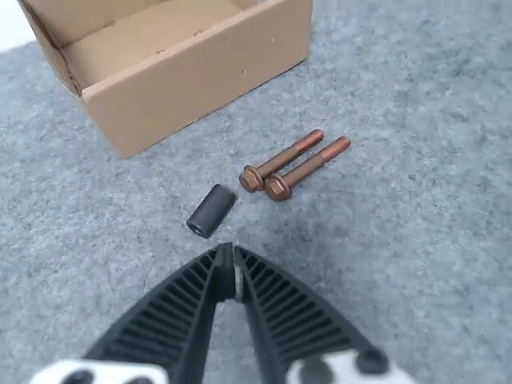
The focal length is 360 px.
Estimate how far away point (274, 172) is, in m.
0.259
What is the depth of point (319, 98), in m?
0.302
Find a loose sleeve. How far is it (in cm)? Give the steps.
Pixel: (212, 210)
Opposite edges: (195, 233), (229, 189)
Span in pixels = sqrt((229 - 195)^2 + (233 - 189)^2) = 56 px
Real span ≈ 3.7 cm
Distance = focal length * real span / span in pixels = 360 * 3.7 / 56 = 23.8 cm
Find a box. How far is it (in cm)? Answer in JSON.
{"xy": [201, 76], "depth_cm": 27.0}
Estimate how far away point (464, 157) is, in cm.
25.9
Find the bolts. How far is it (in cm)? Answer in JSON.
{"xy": [306, 167], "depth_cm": 25.4}
